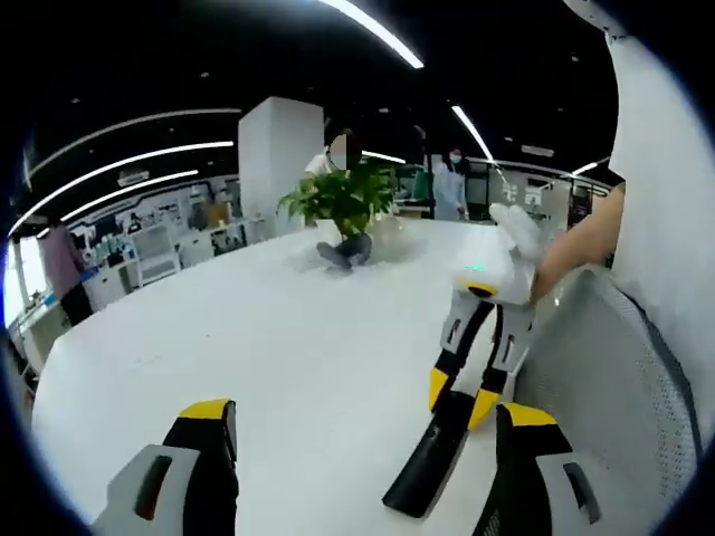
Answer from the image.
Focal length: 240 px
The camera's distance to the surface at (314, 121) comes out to 247.0 centimetres.
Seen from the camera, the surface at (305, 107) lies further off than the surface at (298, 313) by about 185.5 centimetres.
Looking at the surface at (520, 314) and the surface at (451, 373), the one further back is the surface at (451, 373).
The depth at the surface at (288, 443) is 19.7 centimetres.
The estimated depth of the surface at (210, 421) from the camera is 7.0 centimetres.
